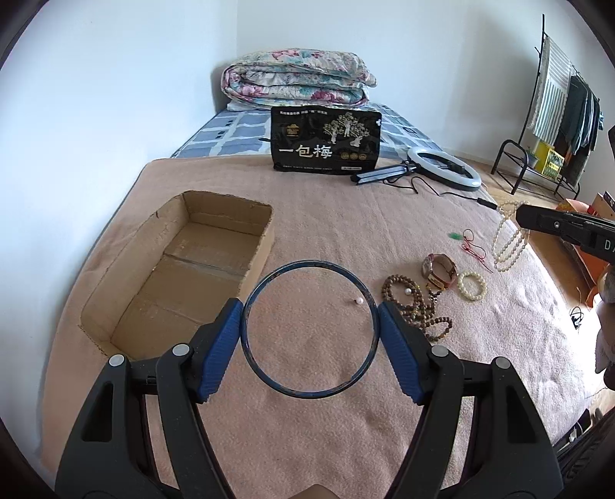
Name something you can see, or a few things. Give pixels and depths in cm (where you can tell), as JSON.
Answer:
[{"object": "bed", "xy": [345, 215], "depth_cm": 41.9}, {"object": "dark bangle", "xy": [309, 330]}, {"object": "cardboard box", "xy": [180, 268], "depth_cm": 29.9}]

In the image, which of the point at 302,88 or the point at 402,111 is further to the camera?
the point at 402,111

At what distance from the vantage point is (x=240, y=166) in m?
0.53

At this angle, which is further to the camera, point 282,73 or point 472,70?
point 472,70

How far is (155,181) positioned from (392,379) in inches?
23.40

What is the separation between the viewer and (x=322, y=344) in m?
0.25

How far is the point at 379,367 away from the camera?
22.8 cm

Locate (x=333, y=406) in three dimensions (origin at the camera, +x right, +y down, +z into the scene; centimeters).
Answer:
(2.6, 16.7, 19.7)

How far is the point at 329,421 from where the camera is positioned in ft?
0.61

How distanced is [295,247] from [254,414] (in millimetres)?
238

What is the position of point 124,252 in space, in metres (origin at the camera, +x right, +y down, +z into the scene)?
(-0.240, 0.014, 0.241)

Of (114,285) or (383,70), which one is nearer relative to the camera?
(114,285)

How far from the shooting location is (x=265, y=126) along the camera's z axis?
803 millimetres

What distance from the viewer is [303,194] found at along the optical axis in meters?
0.46

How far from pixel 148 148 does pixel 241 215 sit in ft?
1.41

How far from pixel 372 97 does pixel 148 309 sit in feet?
5.66

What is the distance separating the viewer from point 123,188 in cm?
41.8

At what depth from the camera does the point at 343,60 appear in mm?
855
